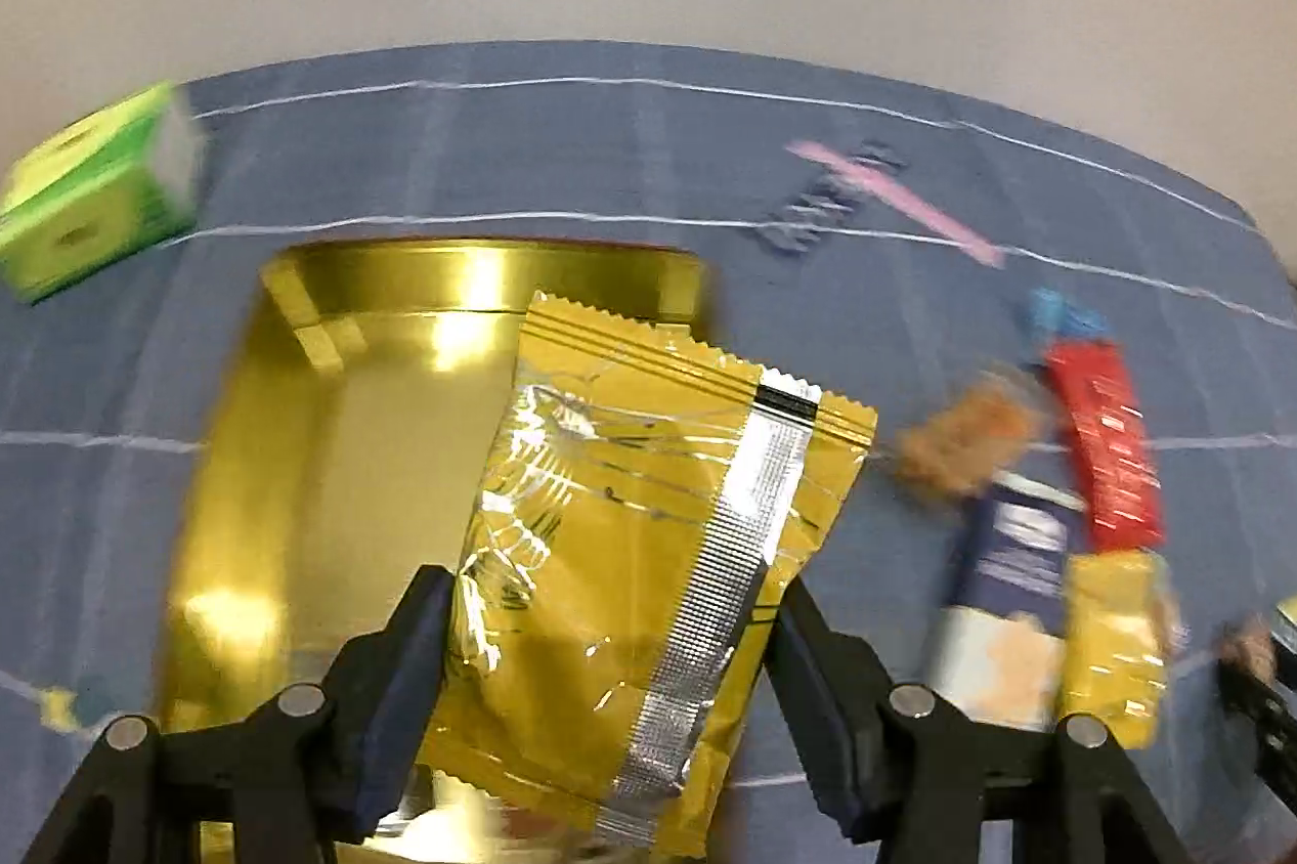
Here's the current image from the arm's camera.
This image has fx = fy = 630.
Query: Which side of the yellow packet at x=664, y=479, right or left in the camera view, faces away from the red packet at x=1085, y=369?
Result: left
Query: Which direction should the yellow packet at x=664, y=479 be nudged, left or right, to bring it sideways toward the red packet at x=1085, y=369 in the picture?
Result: right
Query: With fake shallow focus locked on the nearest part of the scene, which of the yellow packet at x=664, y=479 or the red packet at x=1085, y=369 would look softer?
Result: the red packet
